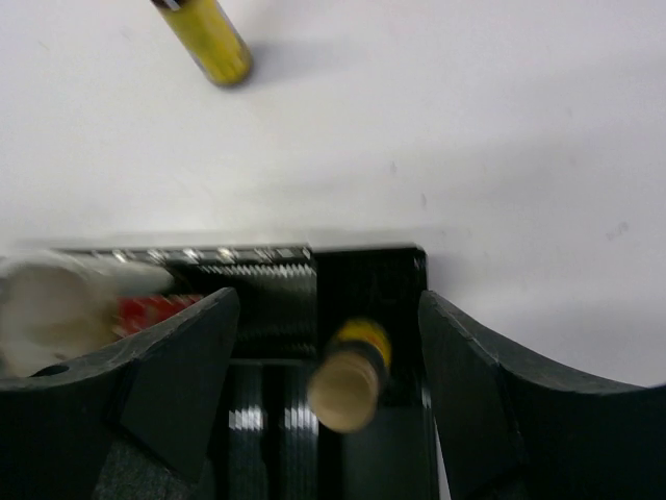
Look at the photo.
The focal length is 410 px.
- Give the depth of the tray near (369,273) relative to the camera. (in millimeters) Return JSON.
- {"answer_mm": 325}
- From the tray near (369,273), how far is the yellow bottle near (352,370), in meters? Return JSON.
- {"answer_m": 0.156}
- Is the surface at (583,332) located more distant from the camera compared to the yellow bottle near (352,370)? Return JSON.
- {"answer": true}
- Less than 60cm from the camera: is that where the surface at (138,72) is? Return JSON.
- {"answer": true}
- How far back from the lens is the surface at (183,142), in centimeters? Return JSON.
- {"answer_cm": 35.1}
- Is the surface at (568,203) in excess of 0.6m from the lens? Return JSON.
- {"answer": false}
